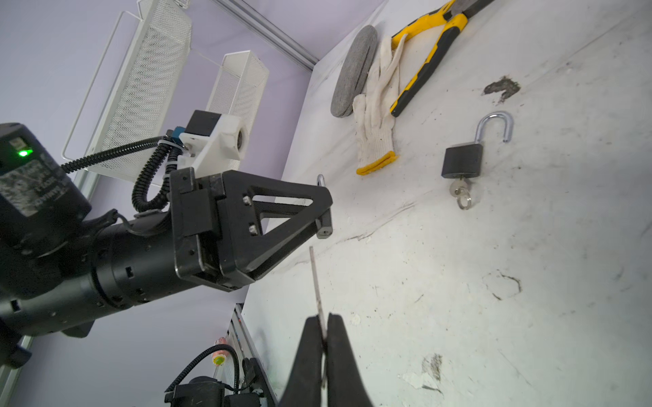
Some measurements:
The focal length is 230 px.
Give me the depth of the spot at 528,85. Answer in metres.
0.201
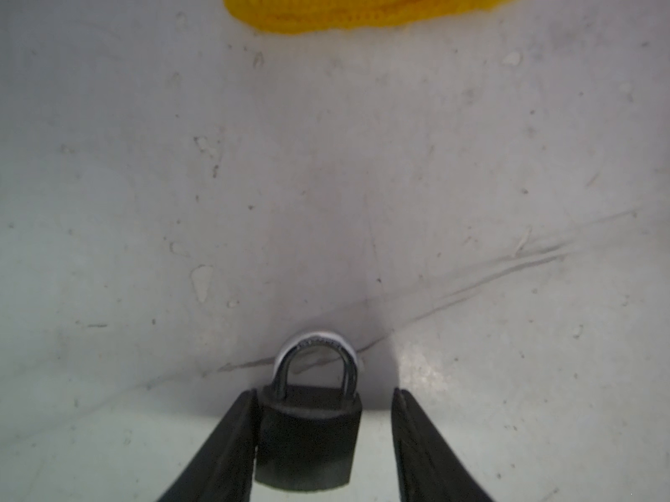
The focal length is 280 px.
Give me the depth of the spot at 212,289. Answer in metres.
0.087
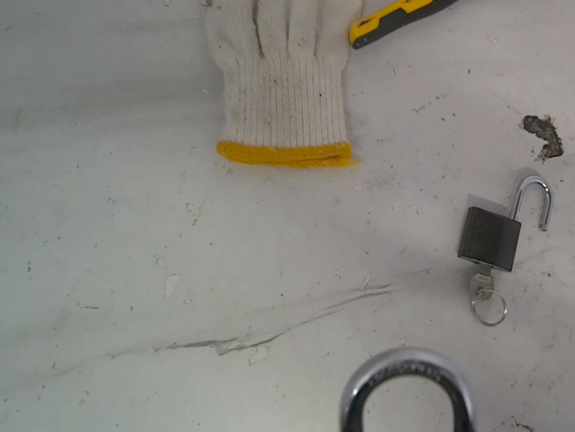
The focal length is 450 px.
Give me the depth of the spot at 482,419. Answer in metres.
0.235
